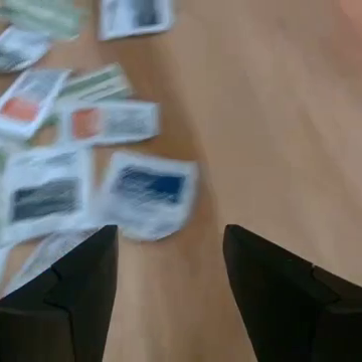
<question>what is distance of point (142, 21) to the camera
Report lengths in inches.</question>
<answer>9.8</answer>
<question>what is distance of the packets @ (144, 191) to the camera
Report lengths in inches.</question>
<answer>6.9</answer>
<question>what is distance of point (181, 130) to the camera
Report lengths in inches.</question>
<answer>7.8</answer>
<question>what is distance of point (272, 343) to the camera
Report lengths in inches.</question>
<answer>3.0</answer>
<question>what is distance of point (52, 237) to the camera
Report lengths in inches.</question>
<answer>6.3</answer>
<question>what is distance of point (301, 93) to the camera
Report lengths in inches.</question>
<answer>8.5</answer>
